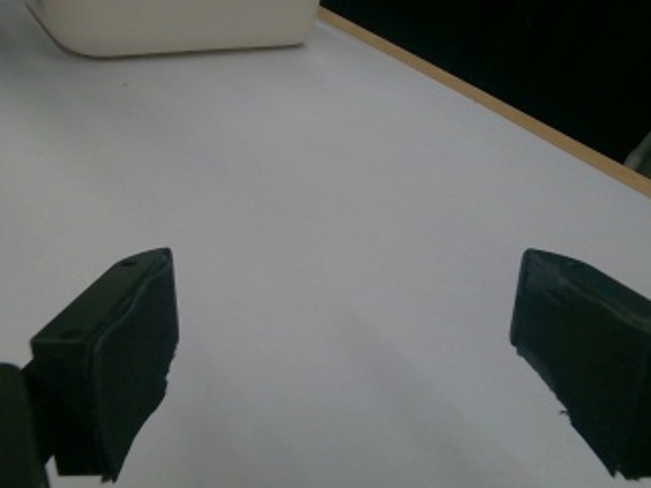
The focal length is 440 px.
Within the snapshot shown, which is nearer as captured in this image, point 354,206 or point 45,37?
point 354,206

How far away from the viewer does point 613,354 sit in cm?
7.2

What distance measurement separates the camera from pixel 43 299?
170 millimetres

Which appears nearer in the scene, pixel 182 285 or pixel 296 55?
pixel 182 285

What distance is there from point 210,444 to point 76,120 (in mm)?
221

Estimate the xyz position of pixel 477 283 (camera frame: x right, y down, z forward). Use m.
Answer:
(0.080, 0.021, 0.239)

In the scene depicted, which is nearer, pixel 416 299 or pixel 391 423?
pixel 391 423

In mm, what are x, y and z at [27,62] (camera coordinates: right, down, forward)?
(-216, -132, 308)

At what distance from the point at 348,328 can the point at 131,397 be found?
13.1 cm

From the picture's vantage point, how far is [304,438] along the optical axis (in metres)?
0.155

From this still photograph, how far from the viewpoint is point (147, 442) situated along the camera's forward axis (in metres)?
0.141

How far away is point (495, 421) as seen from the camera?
17.8cm

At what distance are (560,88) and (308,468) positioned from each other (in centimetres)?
169.4

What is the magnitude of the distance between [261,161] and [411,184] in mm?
101

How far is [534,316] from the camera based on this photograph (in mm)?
91

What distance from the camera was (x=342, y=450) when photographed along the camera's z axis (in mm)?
155

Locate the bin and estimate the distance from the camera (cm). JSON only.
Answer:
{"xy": [169, 25], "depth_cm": 34.6}

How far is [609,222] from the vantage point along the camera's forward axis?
0.321m
